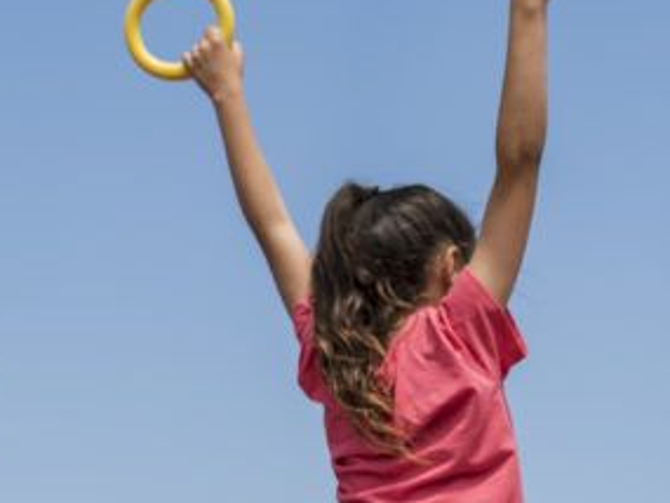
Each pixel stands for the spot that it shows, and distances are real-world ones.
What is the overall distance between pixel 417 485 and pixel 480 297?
0.32m

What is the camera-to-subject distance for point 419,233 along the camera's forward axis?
3.40 m

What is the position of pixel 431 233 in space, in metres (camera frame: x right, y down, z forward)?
(0.16, -0.03, 3.41)

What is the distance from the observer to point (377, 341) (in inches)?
132

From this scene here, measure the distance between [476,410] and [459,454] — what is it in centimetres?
8

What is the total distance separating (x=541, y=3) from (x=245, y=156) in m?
0.69

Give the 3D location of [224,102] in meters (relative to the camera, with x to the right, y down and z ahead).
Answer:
(-0.20, -0.28, 3.90)

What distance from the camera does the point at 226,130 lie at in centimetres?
391

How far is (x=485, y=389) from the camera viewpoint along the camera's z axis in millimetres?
3326

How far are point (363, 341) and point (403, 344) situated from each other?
0.21 feet

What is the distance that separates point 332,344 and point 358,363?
0.21 ft

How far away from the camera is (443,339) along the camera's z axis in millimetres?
3329

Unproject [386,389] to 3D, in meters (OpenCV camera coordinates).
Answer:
(0.08, 0.22, 3.29)

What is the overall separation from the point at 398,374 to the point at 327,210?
1.14 ft

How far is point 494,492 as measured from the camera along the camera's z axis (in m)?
3.32

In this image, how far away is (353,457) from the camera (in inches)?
133

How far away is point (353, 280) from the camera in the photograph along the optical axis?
134 inches

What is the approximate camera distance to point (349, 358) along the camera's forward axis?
3343 mm
